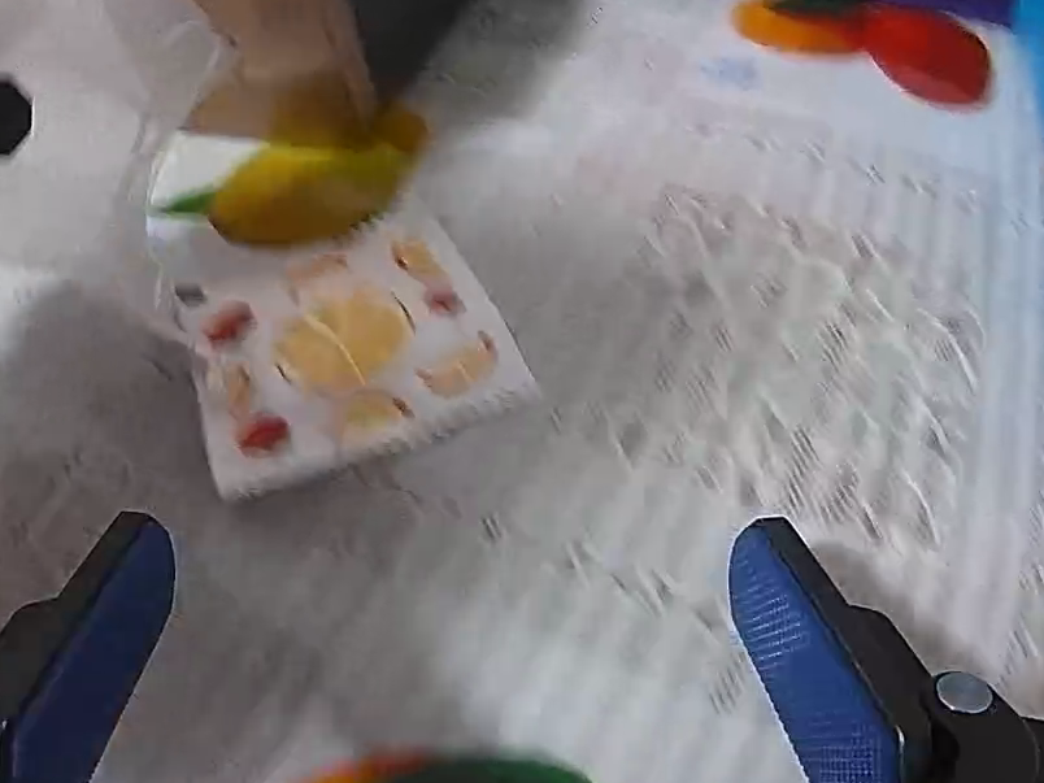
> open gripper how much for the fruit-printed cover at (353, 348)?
roughly 67 mm
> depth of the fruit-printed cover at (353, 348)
I'd say 170 mm.
